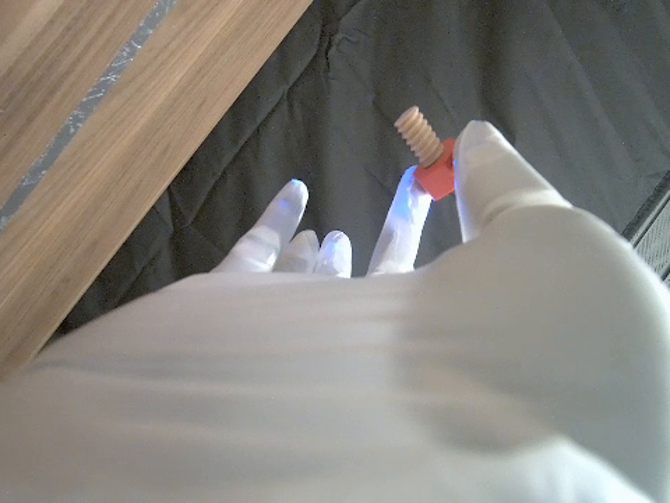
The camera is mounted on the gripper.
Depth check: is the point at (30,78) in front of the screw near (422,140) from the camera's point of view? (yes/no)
no

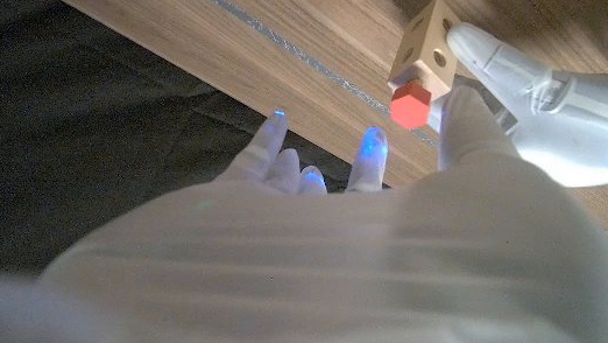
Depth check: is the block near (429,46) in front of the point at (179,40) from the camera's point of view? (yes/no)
yes

